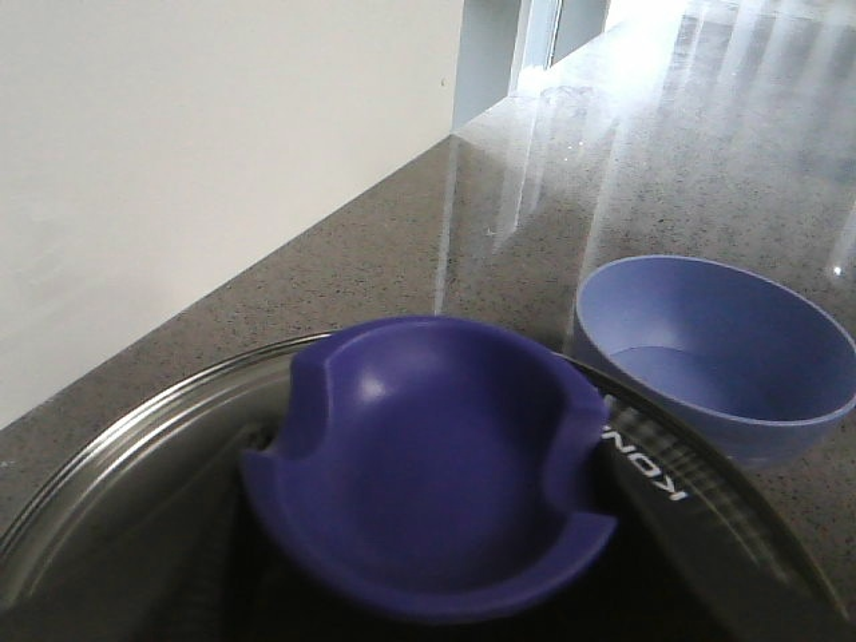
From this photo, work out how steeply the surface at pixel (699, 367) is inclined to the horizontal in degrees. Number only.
1
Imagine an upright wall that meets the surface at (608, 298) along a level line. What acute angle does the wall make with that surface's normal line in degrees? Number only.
68
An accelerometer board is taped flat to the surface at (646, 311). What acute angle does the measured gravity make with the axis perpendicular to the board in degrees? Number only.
63
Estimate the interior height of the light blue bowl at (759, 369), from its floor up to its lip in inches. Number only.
2.1
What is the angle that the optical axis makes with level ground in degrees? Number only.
37
